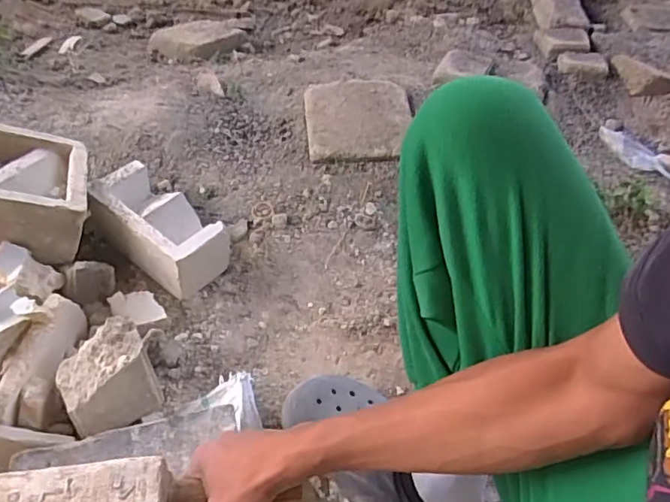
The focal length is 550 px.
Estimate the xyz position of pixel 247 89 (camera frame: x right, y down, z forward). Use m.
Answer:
(-0.186, -0.344, 1.169)

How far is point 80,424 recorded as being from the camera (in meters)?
0.651

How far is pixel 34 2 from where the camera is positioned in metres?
1.641

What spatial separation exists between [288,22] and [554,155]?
4.776ft

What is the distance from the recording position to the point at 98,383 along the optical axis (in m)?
0.652

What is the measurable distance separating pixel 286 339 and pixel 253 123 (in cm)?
48.9

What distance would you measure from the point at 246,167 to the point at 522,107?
0.657 metres

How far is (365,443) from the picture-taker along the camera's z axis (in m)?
0.422

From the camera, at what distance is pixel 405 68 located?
4.106 ft

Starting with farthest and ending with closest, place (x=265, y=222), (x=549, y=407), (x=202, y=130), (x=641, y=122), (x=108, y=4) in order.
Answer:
(x=108, y=4), (x=641, y=122), (x=202, y=130), (x=265, y=222), (x=549, y=407)

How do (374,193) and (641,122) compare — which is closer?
(374,193)

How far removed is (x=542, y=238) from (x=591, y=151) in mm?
769

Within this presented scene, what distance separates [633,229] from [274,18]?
4.046 feet

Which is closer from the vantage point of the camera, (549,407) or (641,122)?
(549,407)

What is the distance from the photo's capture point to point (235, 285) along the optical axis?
853 millimetres

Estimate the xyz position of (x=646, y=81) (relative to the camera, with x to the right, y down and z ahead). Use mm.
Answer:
(685, -373, 1206)

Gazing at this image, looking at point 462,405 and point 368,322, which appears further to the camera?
point 368,322

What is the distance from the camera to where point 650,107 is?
1.183 metres

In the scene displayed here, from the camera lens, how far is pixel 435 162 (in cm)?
42.3

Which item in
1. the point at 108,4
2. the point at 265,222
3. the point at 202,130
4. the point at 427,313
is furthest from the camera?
the point at 108,4

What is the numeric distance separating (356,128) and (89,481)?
75.1 cm

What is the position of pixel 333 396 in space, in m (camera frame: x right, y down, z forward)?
(-0.002, 0.178, 0.670)

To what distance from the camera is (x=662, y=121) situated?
117.1 cm
